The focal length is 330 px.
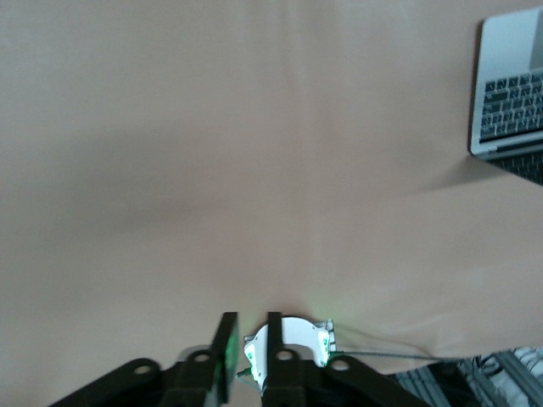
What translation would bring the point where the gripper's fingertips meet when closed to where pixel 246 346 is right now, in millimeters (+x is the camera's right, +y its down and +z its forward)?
(-50, 240, 547)

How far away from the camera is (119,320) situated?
0.655 meters

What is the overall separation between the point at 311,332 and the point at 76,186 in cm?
52.6

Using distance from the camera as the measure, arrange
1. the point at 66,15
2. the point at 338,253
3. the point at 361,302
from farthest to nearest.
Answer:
the point at 361,302
the point at 338,253
the point at 66,15

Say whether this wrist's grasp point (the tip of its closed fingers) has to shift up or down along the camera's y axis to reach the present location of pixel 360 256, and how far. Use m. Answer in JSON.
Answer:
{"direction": "down", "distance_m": 0.035}

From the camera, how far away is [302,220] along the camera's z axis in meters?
0.598

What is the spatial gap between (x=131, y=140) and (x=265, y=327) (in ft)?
1.447

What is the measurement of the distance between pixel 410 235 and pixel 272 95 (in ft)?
1.229

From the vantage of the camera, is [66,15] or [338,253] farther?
[338,253]

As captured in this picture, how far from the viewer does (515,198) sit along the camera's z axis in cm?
62.5

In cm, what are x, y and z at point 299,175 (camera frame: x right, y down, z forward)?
(4.2, -5.3, 56.0)

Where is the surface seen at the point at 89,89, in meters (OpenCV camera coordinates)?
(-0.266, -0.170, 0.469)

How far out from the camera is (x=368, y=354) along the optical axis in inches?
30.43

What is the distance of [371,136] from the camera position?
0.542m

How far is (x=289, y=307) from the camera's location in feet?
2.248

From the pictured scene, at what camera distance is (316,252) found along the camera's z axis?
631mm

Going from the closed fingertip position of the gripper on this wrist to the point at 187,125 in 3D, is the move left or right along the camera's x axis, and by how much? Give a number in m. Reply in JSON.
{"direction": "left", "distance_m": 0.124}

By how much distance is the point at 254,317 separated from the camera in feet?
2.259

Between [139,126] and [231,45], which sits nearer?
[231,45]

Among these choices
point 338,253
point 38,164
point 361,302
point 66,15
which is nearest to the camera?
point 66,15

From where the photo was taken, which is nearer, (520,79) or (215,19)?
(215,19)

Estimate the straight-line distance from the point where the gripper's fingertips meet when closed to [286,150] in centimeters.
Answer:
40.6

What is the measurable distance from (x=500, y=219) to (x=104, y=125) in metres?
0.732

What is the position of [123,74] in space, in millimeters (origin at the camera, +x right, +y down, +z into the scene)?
(-214, -189, 464)

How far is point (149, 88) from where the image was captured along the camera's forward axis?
476 mm

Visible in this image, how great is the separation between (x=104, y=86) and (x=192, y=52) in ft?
0.445

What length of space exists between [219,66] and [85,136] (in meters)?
0.230
